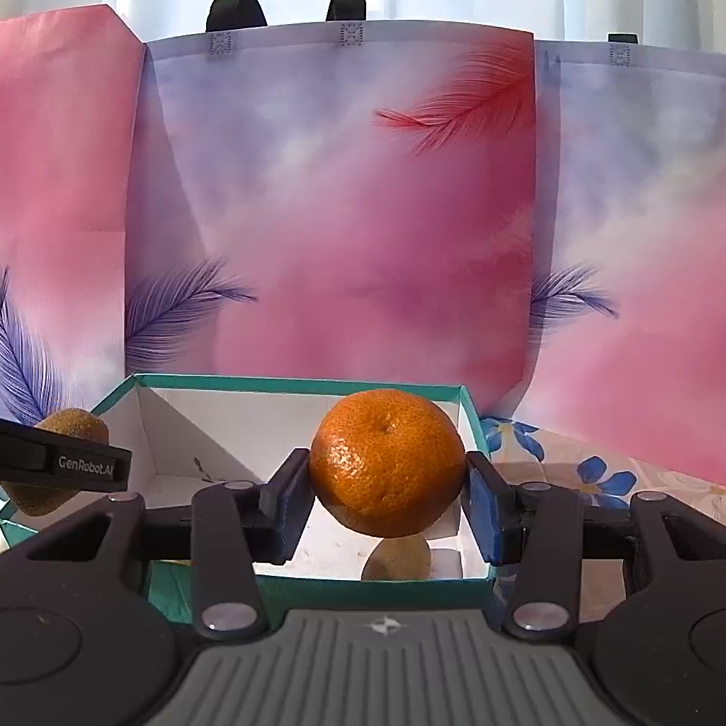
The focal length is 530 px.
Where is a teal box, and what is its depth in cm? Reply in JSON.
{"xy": [191, 431], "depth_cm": 44.3}
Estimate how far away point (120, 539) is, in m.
0.072
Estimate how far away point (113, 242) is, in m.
0.445
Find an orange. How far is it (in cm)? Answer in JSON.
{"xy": [387, 453], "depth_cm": 12.0}
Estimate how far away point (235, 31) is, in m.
0.413
